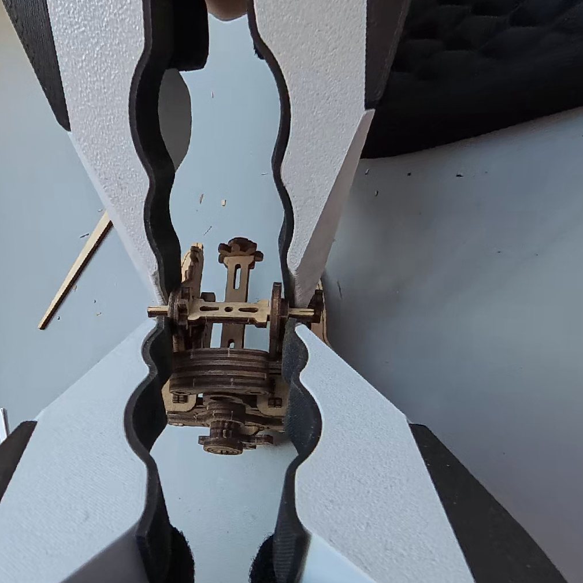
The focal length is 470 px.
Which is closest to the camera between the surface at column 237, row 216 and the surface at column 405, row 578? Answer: the surface at column 405, row 578
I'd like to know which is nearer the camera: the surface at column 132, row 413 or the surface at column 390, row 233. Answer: the surface at column 132, row 413
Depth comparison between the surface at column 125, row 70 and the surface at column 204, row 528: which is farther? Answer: the surface at column 204, row 528
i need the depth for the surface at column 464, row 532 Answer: 0.070 m
